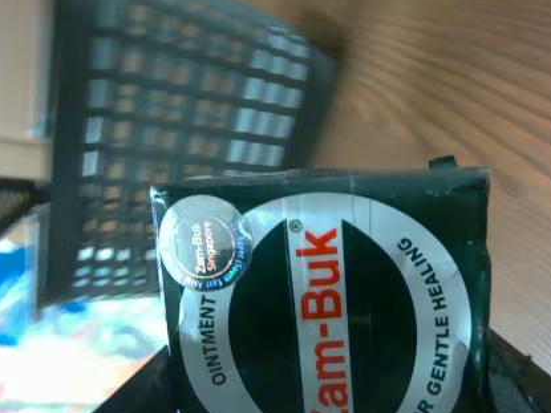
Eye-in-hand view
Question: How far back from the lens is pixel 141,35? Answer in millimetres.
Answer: About 386 mm.

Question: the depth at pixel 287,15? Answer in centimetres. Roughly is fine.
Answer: About 68 cm.

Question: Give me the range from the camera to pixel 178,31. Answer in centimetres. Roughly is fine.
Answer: About 40 cm.

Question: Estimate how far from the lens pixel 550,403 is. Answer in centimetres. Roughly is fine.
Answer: About 6 cm.

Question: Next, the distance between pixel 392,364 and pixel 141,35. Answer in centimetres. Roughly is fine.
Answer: About 38 cm.

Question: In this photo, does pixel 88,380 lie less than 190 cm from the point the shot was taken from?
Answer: Yes.

